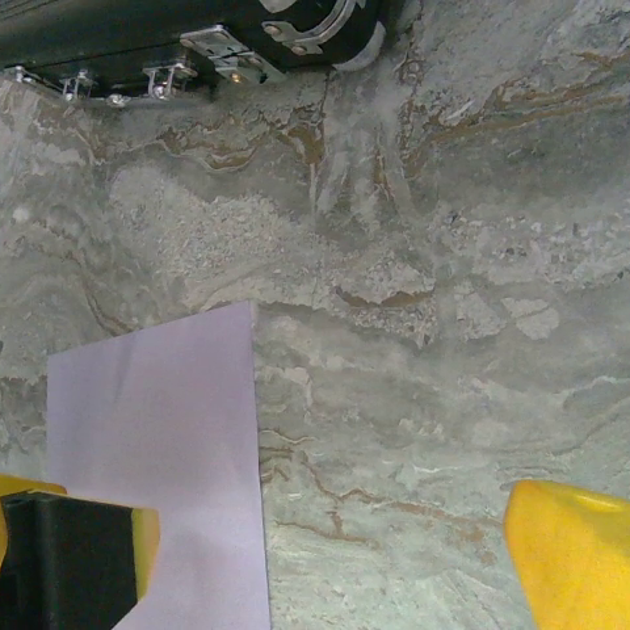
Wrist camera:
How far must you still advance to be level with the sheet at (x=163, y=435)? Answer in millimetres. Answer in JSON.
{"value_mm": 147}
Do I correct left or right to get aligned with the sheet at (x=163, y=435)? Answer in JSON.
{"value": "left"}
